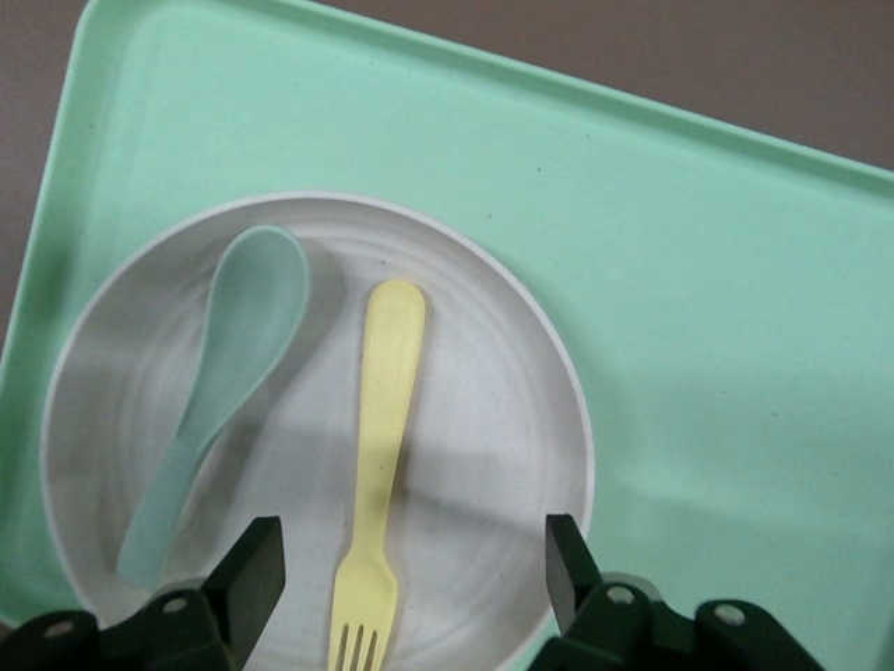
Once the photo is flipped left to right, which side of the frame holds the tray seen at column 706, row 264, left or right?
Left
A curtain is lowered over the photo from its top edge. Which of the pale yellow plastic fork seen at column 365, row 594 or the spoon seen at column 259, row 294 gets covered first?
The spoon
